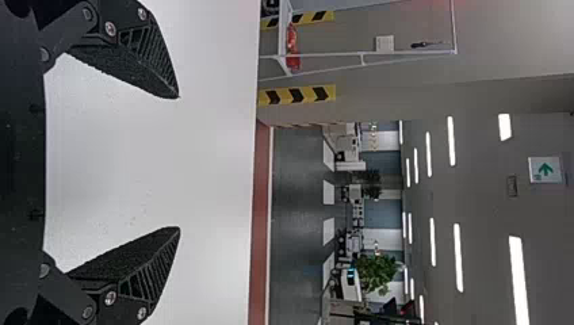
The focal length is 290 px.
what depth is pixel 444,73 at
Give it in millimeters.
1996mm.

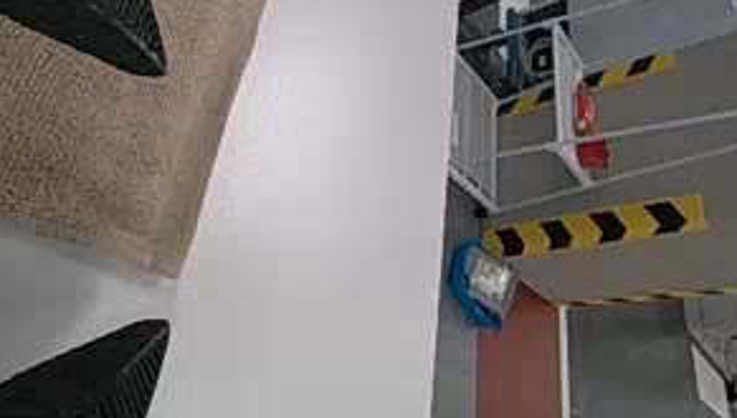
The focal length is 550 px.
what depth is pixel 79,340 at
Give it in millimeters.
186mm.

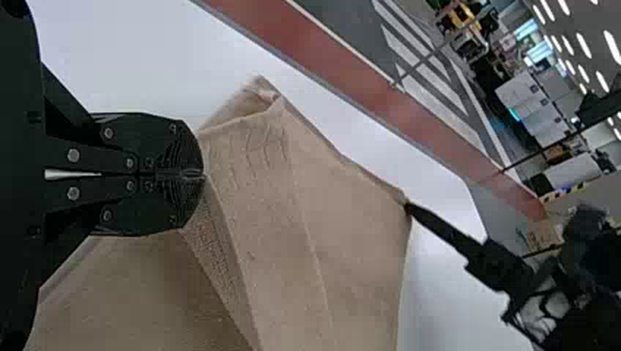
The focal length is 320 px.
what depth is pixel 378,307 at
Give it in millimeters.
402mm.

